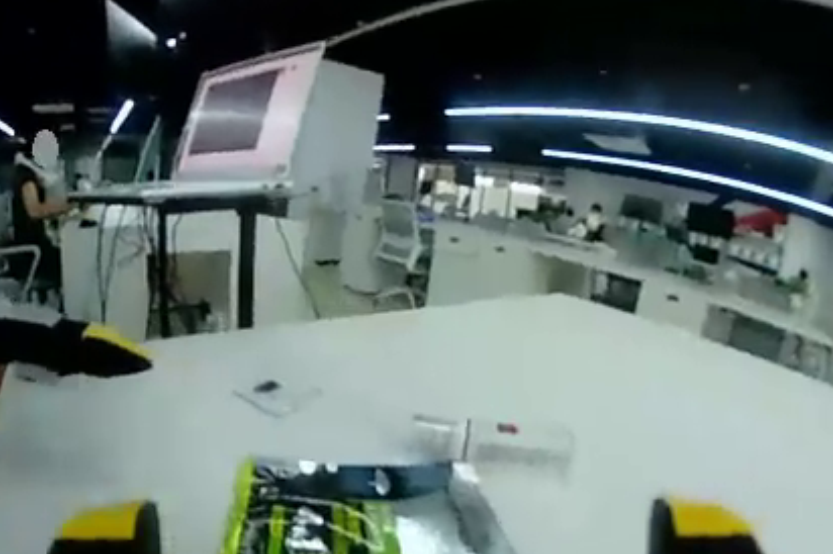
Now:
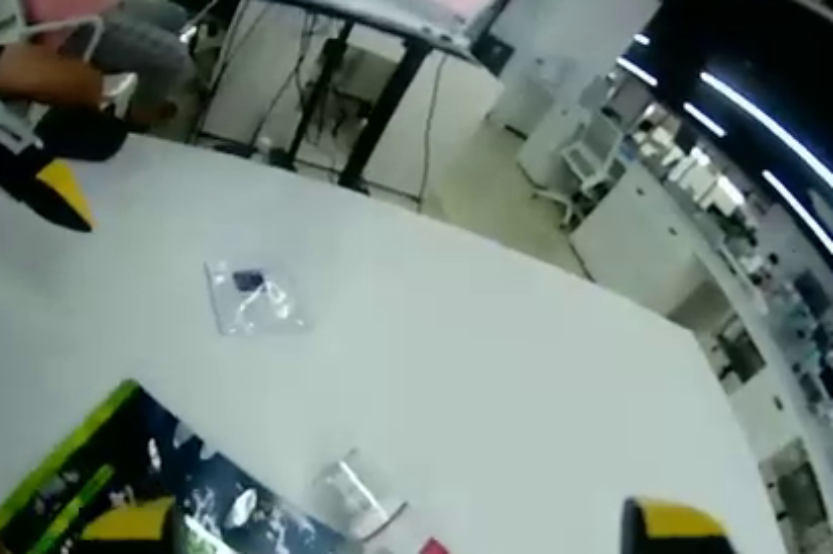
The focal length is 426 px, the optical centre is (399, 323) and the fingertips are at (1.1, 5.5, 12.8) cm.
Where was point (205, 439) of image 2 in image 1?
[324, 463]
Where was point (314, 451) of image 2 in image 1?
[392, 436]
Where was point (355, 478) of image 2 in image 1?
[430, 425]
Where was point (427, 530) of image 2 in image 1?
[493, 421]
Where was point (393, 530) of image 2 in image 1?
[474, 432]
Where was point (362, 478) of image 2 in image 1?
[434, 422]
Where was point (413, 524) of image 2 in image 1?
[482, 423]
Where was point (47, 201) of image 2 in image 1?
[100, 357]
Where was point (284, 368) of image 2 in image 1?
[333, 412]
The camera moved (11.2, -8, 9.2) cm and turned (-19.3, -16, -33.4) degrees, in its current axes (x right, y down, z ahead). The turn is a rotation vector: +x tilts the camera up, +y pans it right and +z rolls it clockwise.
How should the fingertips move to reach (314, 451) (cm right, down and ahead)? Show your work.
Same point in image 1: (392, 436)
Lens distortion: small
With the camera's turn undone = (392, 436) rotated by (19.3, 16, 33.4) degrees = (486, 310)
Shift in x = 486 - 314 = 172 px
Pixels from centre = 486 - 399 = 87 px
Depth = (focal length * move right - pixels from centre * move ahead) / shift = (426 * 11.2 - 87 * 9.2) / 172 = (4771.2 - 800.4) / 172 = 3970.8 / 172 = 23.1 cm
Right of the camera ~ -4.8 cm
Down from the camera ~ 7.3 cm
From the fingertips = (right, down, depth) - fingertips = (-4.8, 7.3, 23.1) - (1.1, 5.5, 12.8) = (-5.9, 1.8, 10.3) cm
Between the fingers? no
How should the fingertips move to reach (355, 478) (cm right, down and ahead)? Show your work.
Same point in image 1: (430, 425)
Lens distortion: small
With the camera's turn undone = (430, 425) rotated by (19.3, 16, 33.4) degrees = (524, 323)
Shift in x = 524 - 355 = 169 px
Pixels from centre = 524 - 399 = 125 px
Depth = (focal length * move right - pixels from centre * move ahead) / shift = (426 * 11.2 - 125 * 9.2) / 169 = (4771.2 - 1150) / 169 = 3621.2 / 169 = 21.4 cm
Right of the camera ~ -2.3 cm
Down from the camera ~ 8.2 cm
From the fingertips = (right, down, depth) - fingertips = (-2.3, 8.2, 21.4) - (1.1, 5.5, 12.8) = (-3.4, 2.7, 8.6) cm
Between the fingers? no
